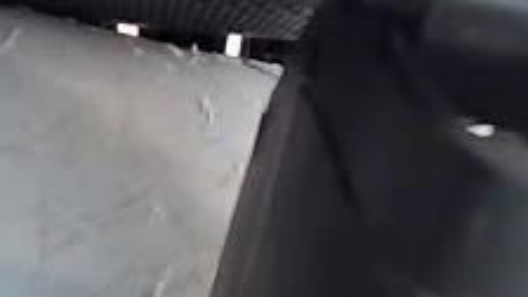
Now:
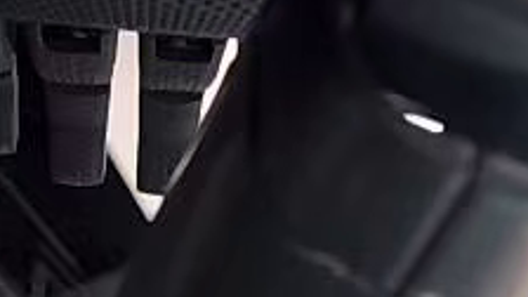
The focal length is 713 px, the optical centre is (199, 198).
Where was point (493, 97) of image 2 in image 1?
on the gripper
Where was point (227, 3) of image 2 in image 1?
on the gripper
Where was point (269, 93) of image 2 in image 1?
on the gripper
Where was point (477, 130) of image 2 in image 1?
on the gripper
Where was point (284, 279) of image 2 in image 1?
on the gripper
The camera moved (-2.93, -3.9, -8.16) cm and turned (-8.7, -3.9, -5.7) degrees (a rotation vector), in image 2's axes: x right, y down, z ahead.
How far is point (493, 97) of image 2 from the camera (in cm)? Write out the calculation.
In image 1: it moves with the camera, so can't triangulate
Depth by eye ≈ 5.8 cm
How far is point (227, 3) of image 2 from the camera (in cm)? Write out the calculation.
In image 1: it moves with the camera, so can't triangulate
Depth by eye ≈ 8.6 cm
